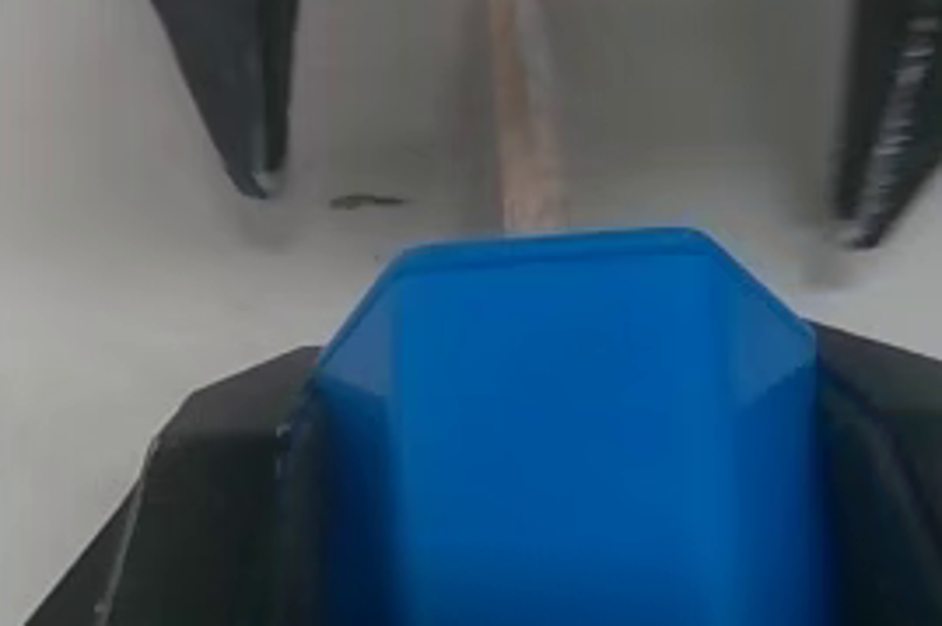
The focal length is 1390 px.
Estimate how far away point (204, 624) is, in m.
0.064
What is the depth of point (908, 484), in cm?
7.3
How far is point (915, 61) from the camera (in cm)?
9.5
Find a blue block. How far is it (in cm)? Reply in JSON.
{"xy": [583, 589], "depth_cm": 7.1}
